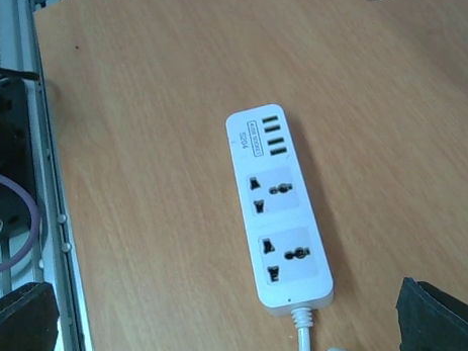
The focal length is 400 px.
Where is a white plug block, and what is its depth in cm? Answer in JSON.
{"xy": [292, 275], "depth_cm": 25.7}
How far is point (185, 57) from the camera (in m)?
0.42
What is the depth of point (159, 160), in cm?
36.4
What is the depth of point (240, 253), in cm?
30.3
